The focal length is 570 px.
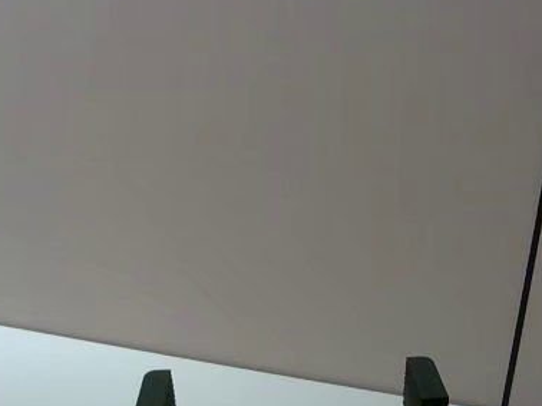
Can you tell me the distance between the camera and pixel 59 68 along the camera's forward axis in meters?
0.40

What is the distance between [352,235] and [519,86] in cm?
13.6

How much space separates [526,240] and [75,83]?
0.32m

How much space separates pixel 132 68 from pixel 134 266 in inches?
5.96

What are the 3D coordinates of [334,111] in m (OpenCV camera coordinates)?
(0.039, -0.056, 0.348)

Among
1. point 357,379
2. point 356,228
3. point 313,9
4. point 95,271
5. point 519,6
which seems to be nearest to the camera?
point 519,6

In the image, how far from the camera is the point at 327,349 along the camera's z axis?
409 millimetres

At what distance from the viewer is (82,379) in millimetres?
422

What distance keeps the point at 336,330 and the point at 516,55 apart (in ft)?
0.70

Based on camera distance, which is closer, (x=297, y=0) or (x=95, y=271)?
(x=297, y=0)

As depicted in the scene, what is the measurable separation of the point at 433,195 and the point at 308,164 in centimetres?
8.0

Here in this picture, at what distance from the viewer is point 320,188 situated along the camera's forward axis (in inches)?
14.49

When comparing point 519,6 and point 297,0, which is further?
point 297,0

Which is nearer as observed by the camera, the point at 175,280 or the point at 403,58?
the point at 403,58

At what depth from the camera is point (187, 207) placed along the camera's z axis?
1.332 ft

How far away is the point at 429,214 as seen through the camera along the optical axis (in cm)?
35.1

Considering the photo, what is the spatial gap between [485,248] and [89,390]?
29.3 centimetres

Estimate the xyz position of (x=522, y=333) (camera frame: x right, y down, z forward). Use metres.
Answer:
(0.162, 0.084, 0.358)

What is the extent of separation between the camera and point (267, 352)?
426 millimetres

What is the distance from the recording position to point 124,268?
1.450ft

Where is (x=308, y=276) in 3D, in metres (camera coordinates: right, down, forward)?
(0.027, 0.051, 0.394)

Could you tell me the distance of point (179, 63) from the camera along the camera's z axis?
0.37 metres

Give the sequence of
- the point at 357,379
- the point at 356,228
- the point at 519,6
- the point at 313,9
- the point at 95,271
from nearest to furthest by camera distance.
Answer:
the point at 519,6, the point at 313,9, the point at 356,228, the point at 357,379, the point at 95,271
